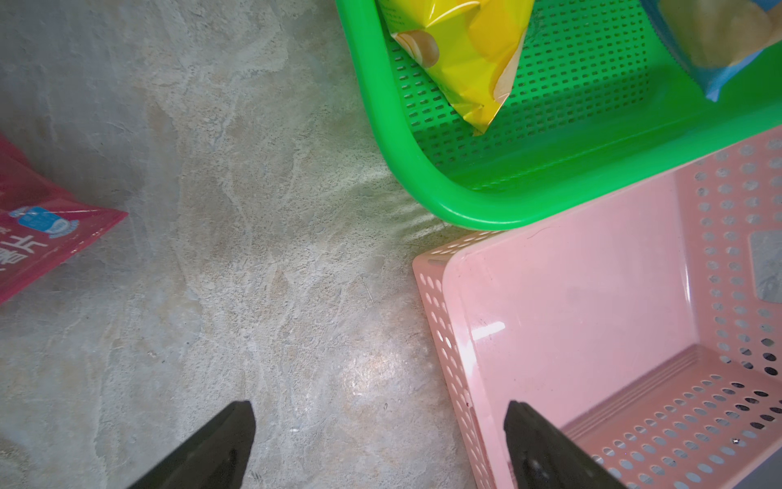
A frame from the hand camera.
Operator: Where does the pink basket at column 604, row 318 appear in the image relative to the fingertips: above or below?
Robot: above
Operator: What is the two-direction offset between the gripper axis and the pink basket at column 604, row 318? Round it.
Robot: right by 23cm / down by 9cm
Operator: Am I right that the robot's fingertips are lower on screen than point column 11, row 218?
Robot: yes
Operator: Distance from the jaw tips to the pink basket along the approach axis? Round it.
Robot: roughly 16cm
